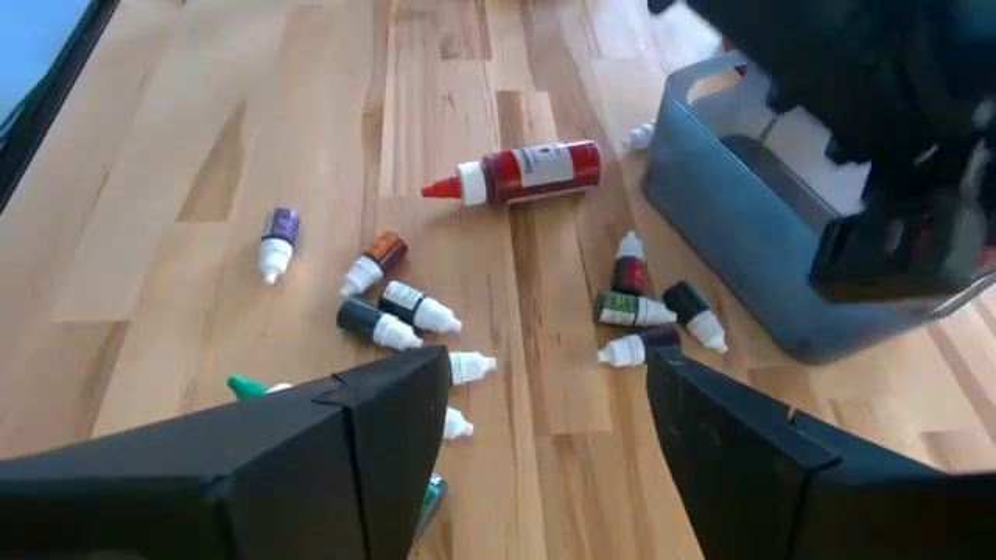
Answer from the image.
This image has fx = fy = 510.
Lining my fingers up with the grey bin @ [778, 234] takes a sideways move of 14 cm right.
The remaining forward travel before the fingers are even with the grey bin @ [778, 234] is 17 cm.
